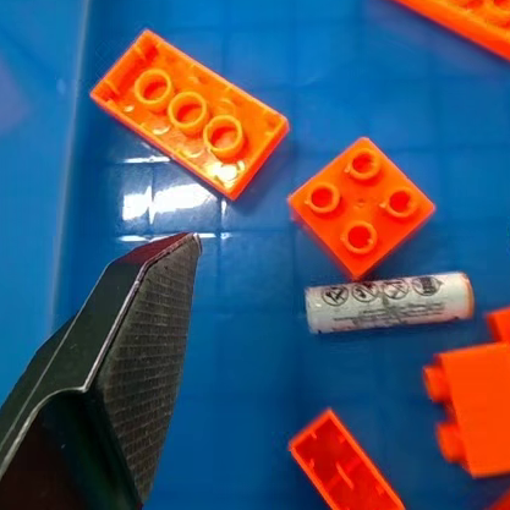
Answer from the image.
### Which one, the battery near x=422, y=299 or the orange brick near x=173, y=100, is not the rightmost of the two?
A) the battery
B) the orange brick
B)

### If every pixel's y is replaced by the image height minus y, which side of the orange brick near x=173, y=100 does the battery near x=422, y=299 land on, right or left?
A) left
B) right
B)

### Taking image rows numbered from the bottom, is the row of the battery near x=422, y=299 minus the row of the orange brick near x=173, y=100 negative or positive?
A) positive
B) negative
B)

